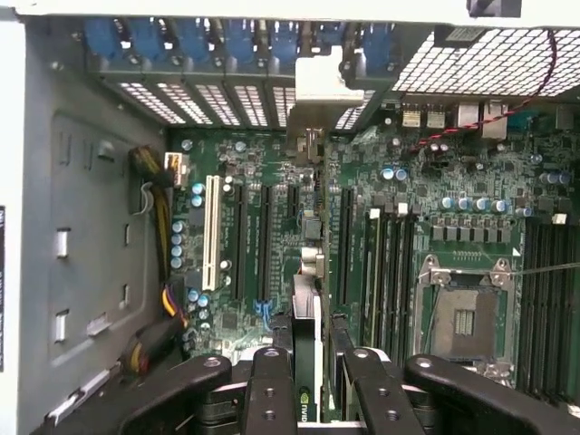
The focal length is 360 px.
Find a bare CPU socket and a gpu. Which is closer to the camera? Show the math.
Bare CPU socket: at (462, 317), depth ≈ 27.4 cm
Gpu: at (308, 299), depth ≈ 14.6 cm
Compare the depths: 14.6 < 27.4
Closer to the camera: gpu
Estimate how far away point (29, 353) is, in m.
0.143
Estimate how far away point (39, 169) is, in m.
0.144
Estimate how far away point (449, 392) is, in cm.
9.1
